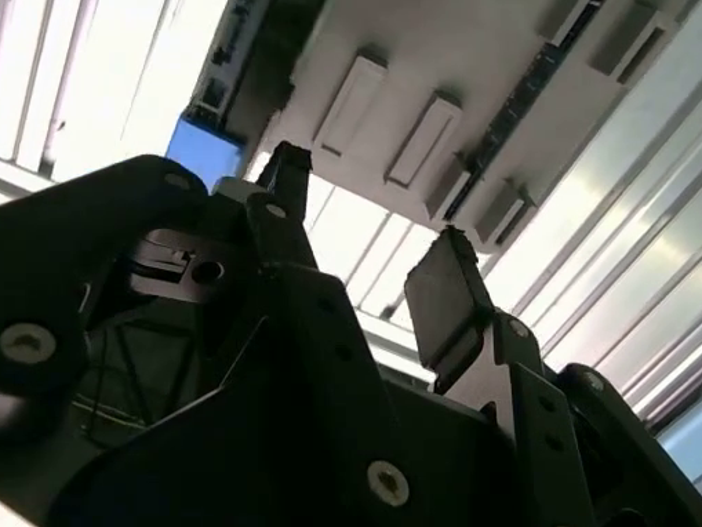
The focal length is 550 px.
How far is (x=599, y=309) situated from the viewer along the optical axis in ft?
1.268

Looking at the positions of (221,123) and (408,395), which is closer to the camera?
(408,395)

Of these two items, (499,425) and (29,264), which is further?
(499,425)

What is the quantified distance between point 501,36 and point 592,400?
22.6 cm

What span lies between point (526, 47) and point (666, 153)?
0.378 feet

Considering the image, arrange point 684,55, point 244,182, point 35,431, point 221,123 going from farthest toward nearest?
point 684,55 → point 221,123 → point 244,182 → point 35,431

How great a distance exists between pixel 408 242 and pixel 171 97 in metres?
0.169

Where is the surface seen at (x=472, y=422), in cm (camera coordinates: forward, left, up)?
(9.2, -2.0, -2.6)

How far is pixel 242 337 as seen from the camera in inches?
3.81

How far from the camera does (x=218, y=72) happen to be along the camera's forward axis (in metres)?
0.147

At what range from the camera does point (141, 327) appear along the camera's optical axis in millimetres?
1352

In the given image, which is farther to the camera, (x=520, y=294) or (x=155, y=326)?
(x=155, y=326)

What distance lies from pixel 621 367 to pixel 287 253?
38.7 centimetres

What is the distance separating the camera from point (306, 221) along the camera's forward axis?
0.347 m

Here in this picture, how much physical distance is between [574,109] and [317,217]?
161mm

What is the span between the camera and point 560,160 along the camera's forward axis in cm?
32.2

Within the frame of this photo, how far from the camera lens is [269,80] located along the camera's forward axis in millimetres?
149

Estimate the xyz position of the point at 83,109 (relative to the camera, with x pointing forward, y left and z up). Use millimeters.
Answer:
(306, 154, 89)

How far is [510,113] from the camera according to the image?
291mm

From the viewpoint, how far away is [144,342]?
137.4 cm

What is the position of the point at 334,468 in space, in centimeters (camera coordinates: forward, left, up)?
(6.3, 0.2, -2.3)

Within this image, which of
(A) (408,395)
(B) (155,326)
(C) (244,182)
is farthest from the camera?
(B) (155,326)

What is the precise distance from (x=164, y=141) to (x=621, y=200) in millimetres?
280
